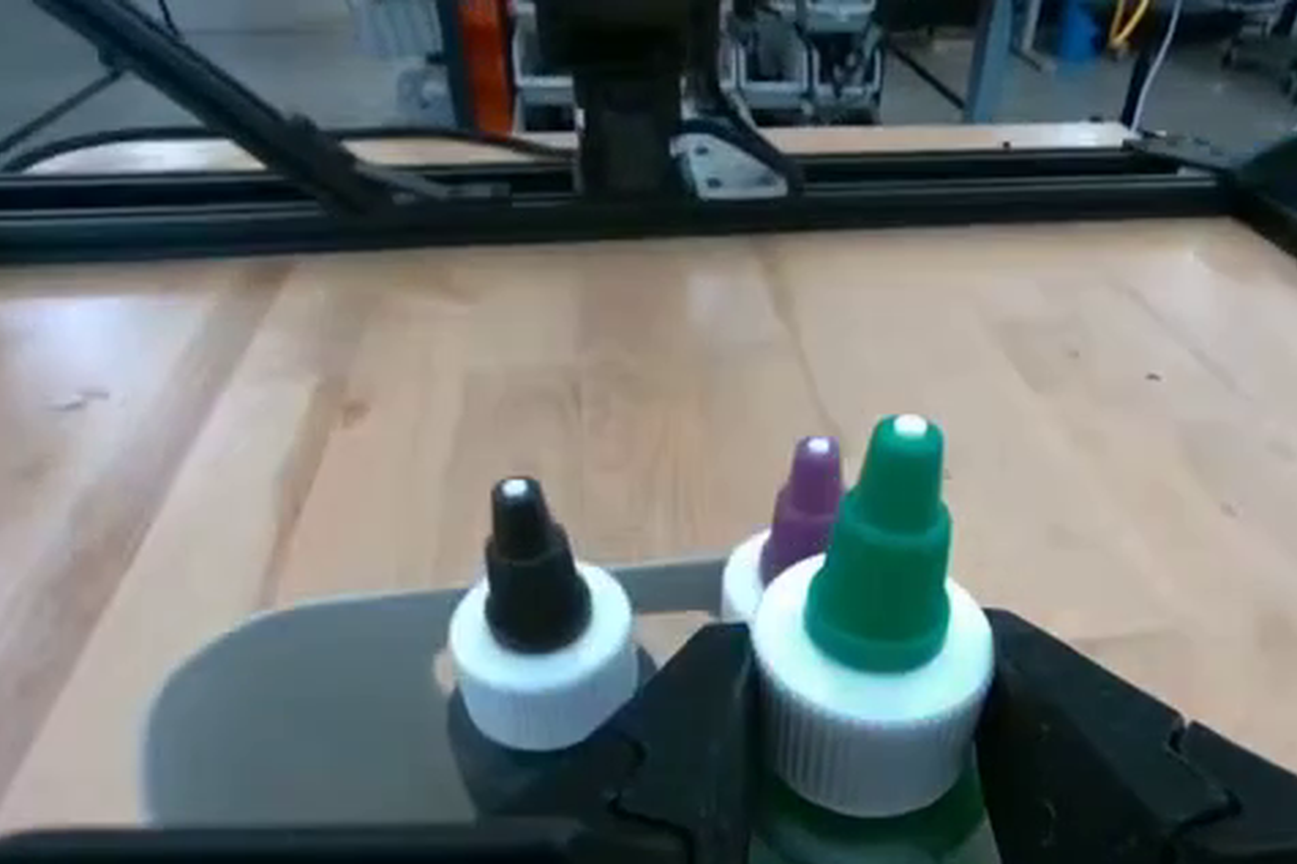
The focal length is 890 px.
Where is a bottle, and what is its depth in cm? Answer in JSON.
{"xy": [867, 630], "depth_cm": 9.0}
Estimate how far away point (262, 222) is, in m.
0.436
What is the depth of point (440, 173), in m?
0.486
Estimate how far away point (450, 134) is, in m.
0.593
